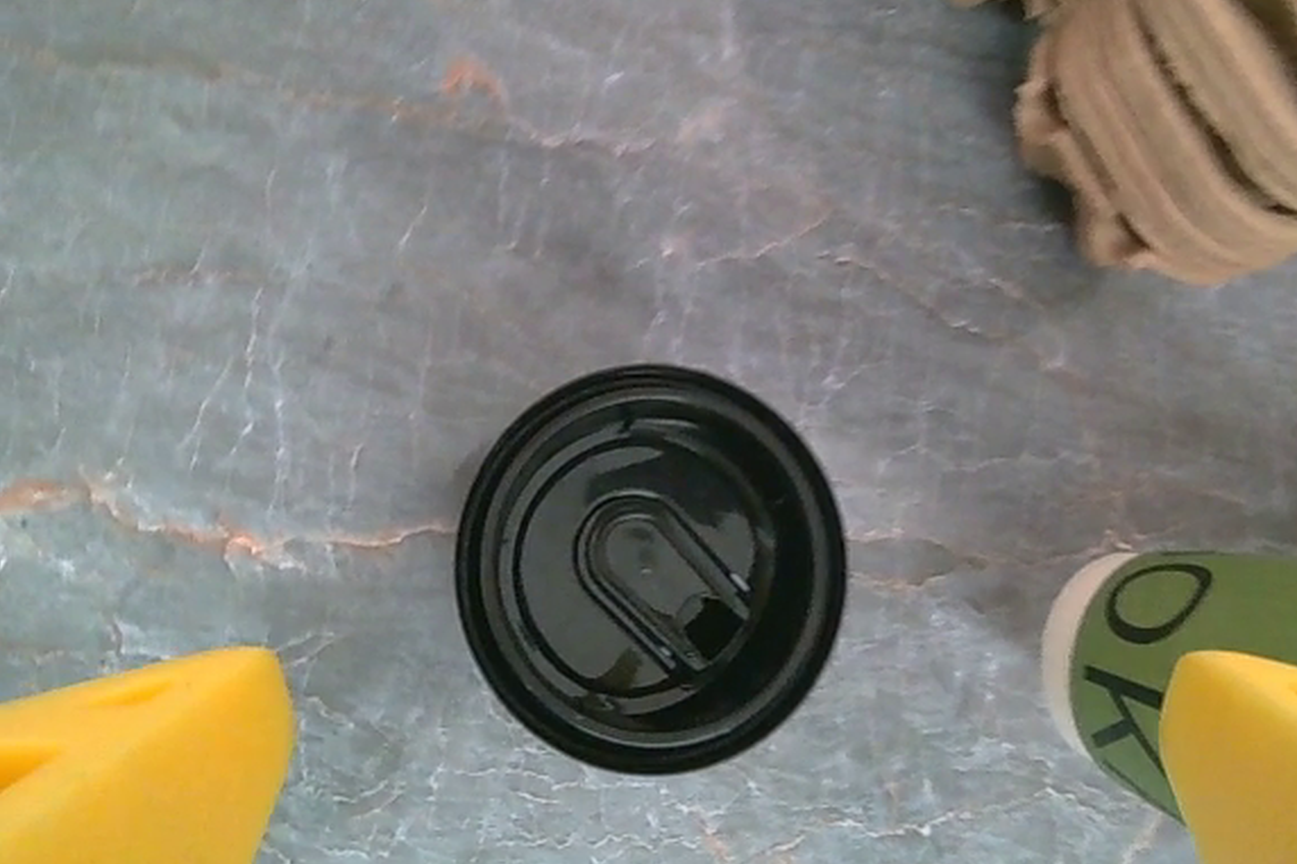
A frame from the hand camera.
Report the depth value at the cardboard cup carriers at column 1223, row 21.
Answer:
23.0 centimeters
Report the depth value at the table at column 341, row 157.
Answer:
25.8 centimeters
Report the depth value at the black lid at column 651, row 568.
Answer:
22.5 centimeters
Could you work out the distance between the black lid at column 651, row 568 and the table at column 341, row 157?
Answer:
14.8 centimeters
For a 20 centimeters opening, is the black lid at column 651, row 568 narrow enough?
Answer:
Yes
